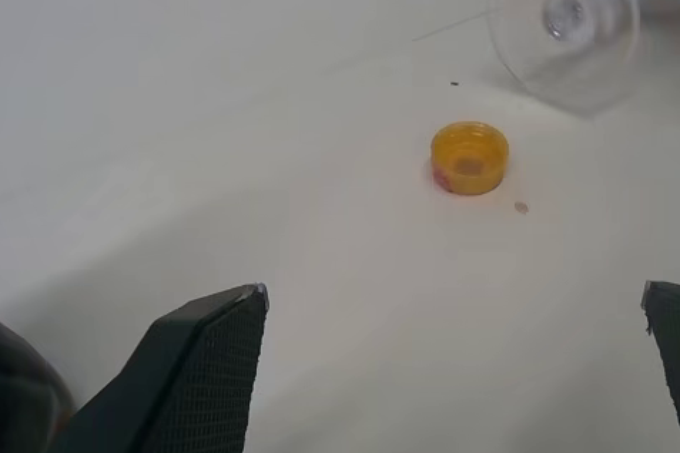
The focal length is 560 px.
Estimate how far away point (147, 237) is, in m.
0.197
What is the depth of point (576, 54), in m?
0.268
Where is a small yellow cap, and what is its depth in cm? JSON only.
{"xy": [471, 150], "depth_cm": 21.5}
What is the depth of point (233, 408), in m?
0.084
